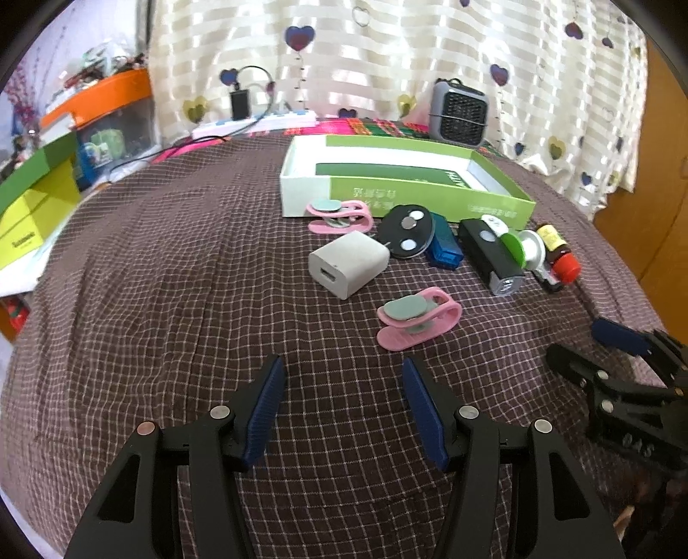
Grasp planning: width of the white charger cube?
1: 0.045 m 2: 0.015 m 3: 0.026 m
Answer:
1
Which object lies further away from the lens, the white power strip or the open green-and-white box?
1: the white power strip 2: the open green-and-white box
Answer:
1
Of the black disc and the white charger cube, which is a longer way from the camera?
1: the black disc 2: the white charger cube
Answer:
1
